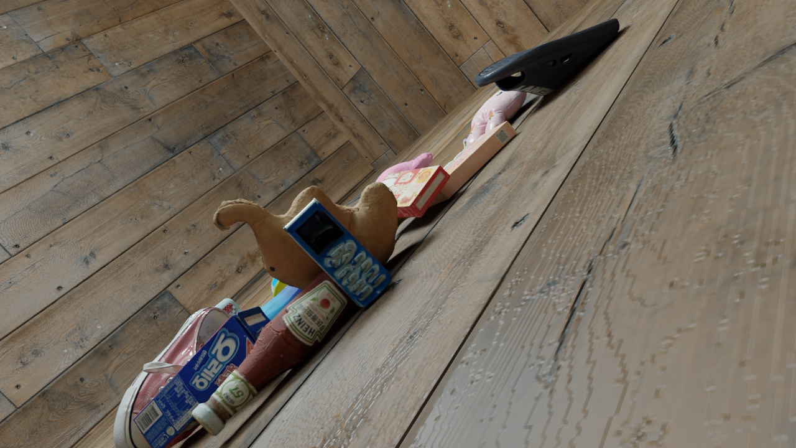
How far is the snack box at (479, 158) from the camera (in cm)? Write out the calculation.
Edges: (432, 204), (513, 128)
Physical size across the line of sight ≈ 16.8 cm
Size in pixels = sqrt((513 - 432)^2 + (204 - 128)^2) = 111 px
Focal length ≈ 570 px
Distance = focal length * physical size / size in pixels = 570 * 16.8 / 111 = 86.3 cm
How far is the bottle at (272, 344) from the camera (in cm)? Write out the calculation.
Edges: (340, 287), (201, 425)
Physical size across the line of sight ≈ 20.8 cm
Size in pixels = sqrt((340 - 201)^2 + (425 - 287)^2) = 196 px
Distance = focal length * physical size / size in pixels = 570 * 20.8 / 196 = 60.5 cm
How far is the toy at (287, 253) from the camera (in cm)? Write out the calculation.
Edges: (213, 223), (393, 193)
Physical size across the line of sight ≈ 21.6 cm
Size in pixels = sqrt((393 - 213)^2 + (223 - 193)^2) = 182 px
Distance = focal length * physical size / size in pixels = 570 * 21.6 / 182 = 67.6 cm
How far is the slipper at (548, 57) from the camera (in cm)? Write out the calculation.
Edges: (476, 82), (619, 31)
Physical size across the line of sight ≈ 25.0 cm
Size in pixels = sqrt((619 - 476)^2 + (82 - 31)^2) = 152 px
Distance = focal length * physical size / size in pixels = 570 * 25.0 / 152 = 93.8 cm
